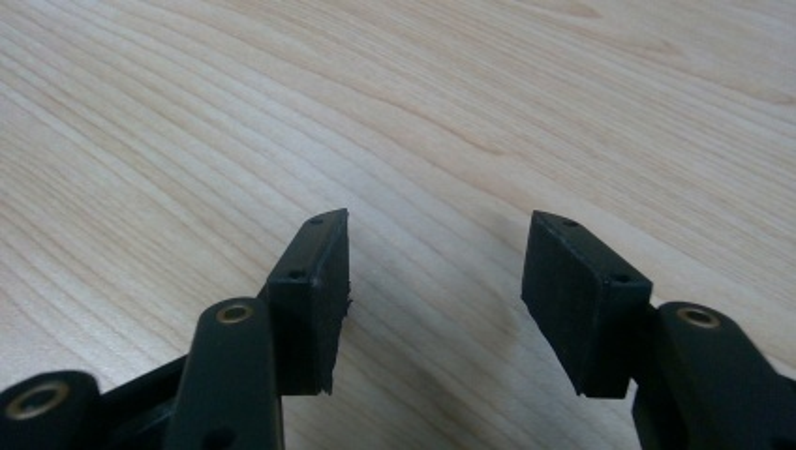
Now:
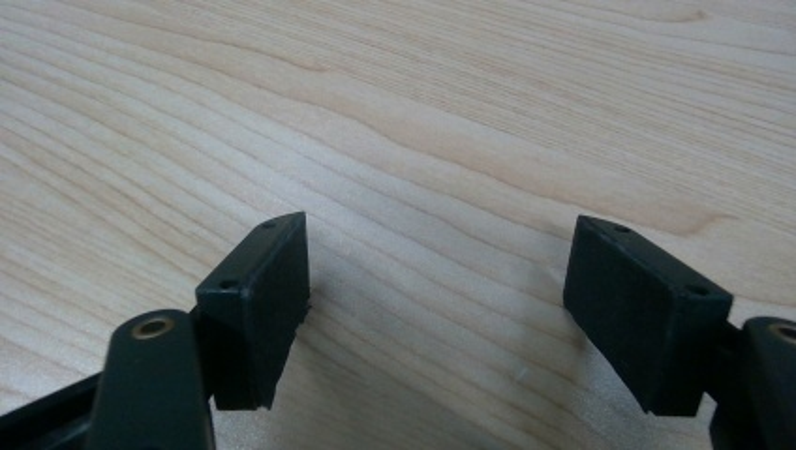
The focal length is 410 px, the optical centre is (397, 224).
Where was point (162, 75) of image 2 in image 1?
[329, 134]
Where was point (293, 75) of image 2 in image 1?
[468, 155]
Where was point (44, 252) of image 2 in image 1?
hidden
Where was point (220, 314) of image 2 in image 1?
on the gripper
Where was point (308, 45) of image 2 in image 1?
[480, 120]
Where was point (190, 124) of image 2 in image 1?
[365, 200]
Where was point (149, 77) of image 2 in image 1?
[315, 134]
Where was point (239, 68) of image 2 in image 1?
[410, 137]
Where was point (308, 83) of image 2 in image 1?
[484, 167]
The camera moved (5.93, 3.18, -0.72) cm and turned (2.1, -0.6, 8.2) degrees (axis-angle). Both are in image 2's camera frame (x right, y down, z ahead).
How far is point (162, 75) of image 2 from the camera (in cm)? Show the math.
Match in image 1: (329, 134)
Lens distortion: small
With the camera's turn undone = (329, 134) rotated by (-2.1, 0.6, -8.2) degrees = (323, 160)
Parallax in x = 323 - 162 = 161 px
Pixels from centre = 323 - 397 = -74 px
Depth = (focal length · move right - pixels from centre · move ahead) / parallax = (410 · 5.93 - (-74) · (-0.72)) / 161 = (2431.3 - 53.28) / 161 = 2378.02 / 161 = 14.8 cm
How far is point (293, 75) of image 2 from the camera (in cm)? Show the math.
Match in image 1: (468, 155)
Lens distortion: small
With the camera's turn undone = (468, 155) rotated by (-2.1, 0.6, -8.2) degrees = (463, 161)
Parallax in x = 463 - 293 = 170 px
Pixels from centre = 463 - 397 = 66 px
Depth = (focal length · move right - pixels from centre · move ahead) / parallax = (410 · 5.93 - 66 · (-0.72)) / 170 = (2431.3 - (-47.52)) / 170 = 2478.82 / 170 = 14.6 cm
